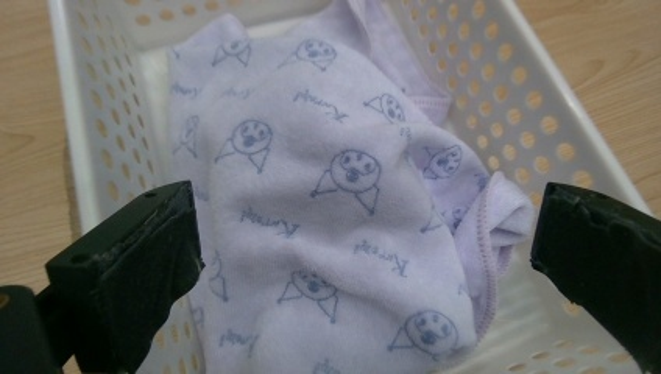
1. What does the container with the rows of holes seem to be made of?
White plastic
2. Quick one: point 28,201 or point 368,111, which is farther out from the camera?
point 28,201
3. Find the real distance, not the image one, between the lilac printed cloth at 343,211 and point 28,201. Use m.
0.190m
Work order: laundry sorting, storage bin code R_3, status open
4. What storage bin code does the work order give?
The work order gives the storage bin code R_3.
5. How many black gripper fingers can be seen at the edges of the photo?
Two
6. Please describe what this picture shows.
A pale fabric item with blue cartoon faces and lettering lies crumpled in a white basket on a wood-grain surface, with dark gripper fingers on either side.
